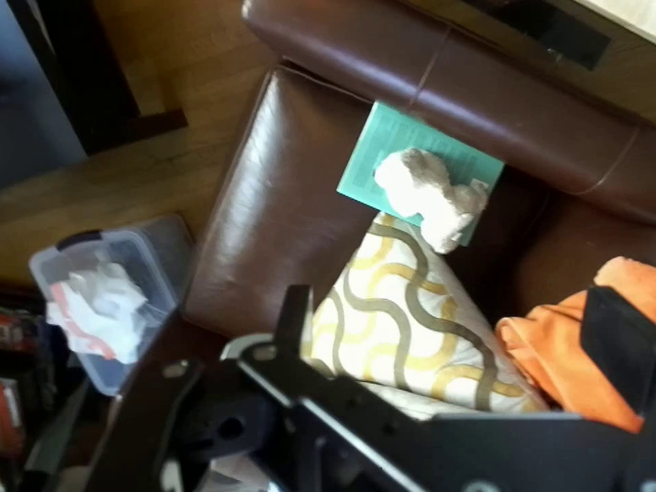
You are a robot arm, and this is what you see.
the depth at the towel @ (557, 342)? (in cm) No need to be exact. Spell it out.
sixty-seven centimetres

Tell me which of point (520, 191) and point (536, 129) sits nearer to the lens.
point (536, 129)

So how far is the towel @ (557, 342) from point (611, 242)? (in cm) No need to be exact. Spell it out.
eighteen centimetres

